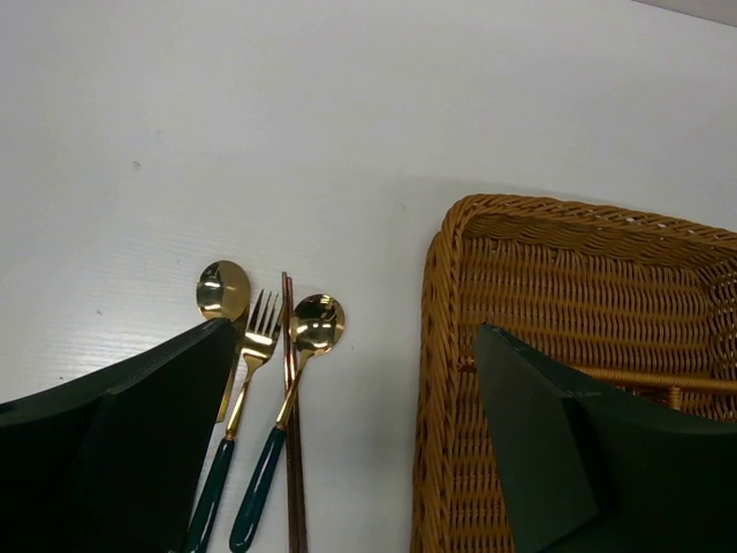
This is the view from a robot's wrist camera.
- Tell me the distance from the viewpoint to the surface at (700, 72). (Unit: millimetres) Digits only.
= 491
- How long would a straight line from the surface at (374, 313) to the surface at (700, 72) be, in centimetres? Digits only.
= 46.0
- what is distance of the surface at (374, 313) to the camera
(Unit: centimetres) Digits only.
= 36.0
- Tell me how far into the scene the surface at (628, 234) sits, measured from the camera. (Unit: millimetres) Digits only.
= 360
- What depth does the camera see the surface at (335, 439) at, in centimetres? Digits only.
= 33.4
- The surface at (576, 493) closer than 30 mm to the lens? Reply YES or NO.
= NO
